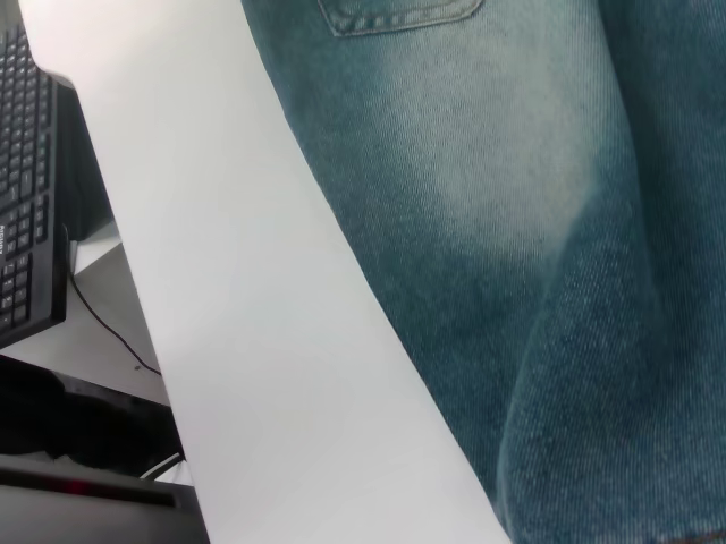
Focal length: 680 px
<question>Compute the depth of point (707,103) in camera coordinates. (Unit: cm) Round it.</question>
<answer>23 cm</answer>
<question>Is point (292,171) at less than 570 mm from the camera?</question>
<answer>yep</answer>
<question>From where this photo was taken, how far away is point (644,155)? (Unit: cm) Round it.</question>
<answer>23 cm</answer>
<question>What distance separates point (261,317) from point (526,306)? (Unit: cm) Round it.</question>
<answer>12 cm</answer>
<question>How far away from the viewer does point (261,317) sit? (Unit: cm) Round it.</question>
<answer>29 cm</answer>
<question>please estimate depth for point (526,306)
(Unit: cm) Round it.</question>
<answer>23 cm</answer>
